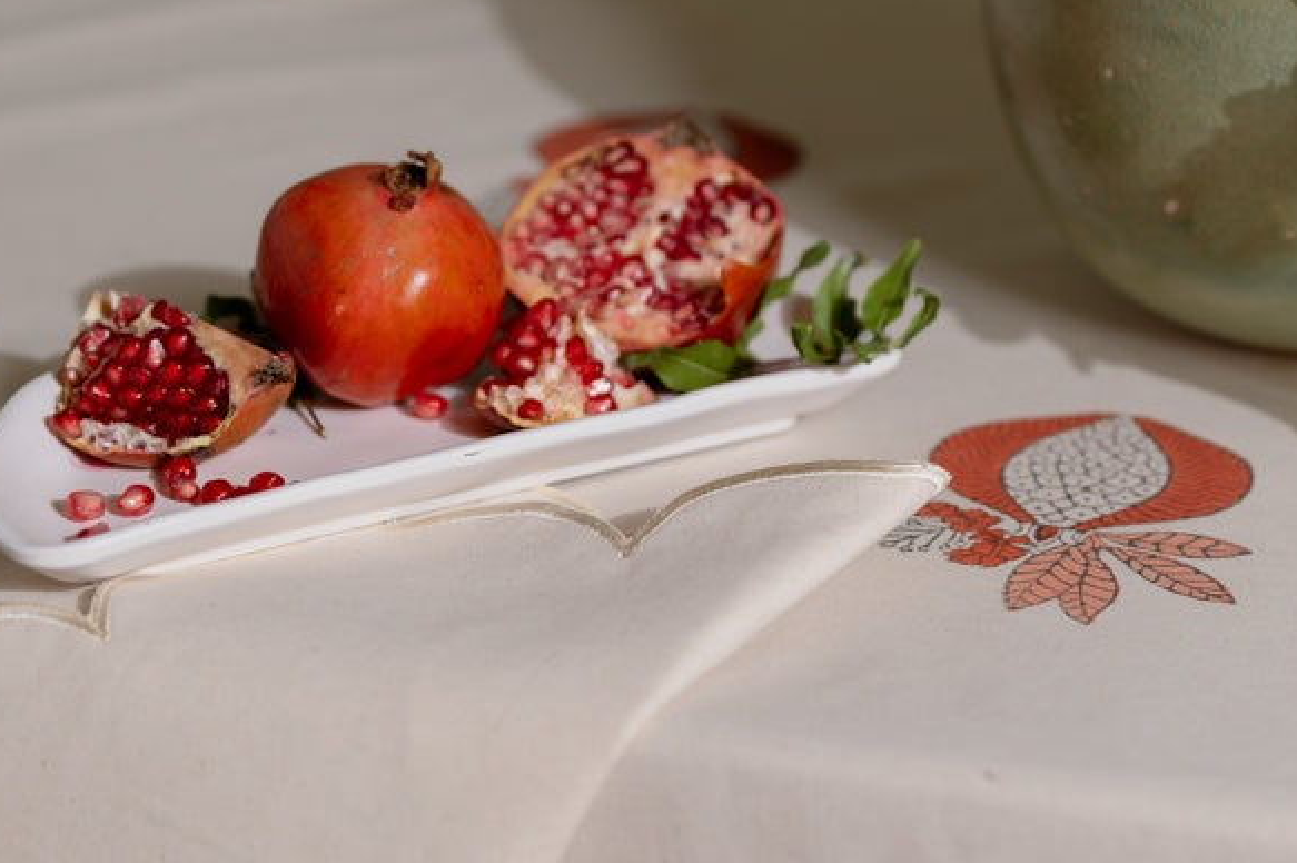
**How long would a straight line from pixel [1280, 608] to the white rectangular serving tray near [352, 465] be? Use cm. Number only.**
26.7

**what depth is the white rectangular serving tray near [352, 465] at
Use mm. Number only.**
1064

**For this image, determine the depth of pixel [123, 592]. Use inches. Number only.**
39.7

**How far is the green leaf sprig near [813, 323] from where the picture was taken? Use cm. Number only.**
108.9

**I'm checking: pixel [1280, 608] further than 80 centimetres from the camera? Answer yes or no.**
yes

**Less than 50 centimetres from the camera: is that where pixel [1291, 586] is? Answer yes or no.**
no

